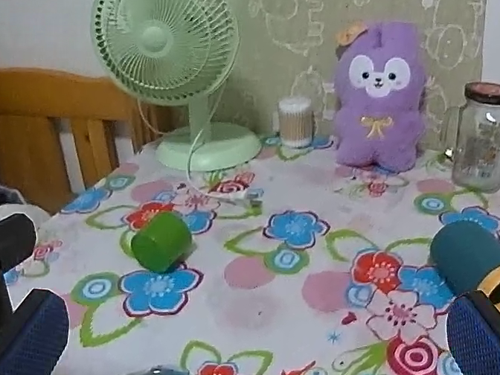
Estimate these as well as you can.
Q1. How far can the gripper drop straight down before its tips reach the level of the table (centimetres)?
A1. 21.1 centimeters

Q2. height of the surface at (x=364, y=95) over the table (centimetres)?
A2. 11.0 centimeters

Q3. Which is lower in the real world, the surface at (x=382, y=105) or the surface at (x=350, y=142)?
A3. the surface at (x=350, y=142)

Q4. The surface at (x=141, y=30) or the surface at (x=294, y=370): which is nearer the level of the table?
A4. the surface at (x=294, y=370)

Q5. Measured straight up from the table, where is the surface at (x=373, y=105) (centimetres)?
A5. 9.9 centimeters

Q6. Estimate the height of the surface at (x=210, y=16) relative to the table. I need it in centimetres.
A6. 23.7 centimeters

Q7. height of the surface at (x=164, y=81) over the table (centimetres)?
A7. 15.0 centimeters

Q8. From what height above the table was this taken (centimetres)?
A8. 29.7 centimeters

